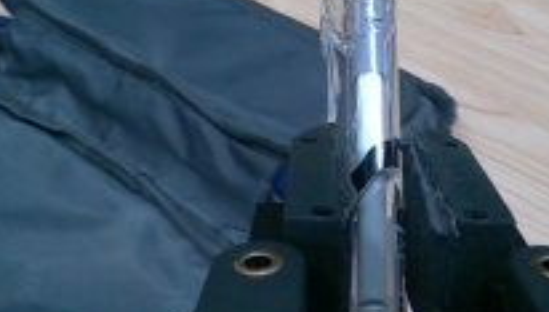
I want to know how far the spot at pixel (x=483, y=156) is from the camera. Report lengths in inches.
10.0 inches.
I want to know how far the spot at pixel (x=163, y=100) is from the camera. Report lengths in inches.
9.0 inches.
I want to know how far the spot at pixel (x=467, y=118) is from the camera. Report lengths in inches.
10.5 inches.
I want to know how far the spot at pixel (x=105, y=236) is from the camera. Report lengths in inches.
8.6 inches.
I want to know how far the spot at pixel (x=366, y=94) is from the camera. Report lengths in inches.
4.3 inches.
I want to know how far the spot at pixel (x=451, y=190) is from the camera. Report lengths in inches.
3.2 inches.
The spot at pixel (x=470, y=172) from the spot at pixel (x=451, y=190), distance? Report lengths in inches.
0.3 inches.
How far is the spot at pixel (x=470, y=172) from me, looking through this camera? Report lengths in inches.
3.4 inches.
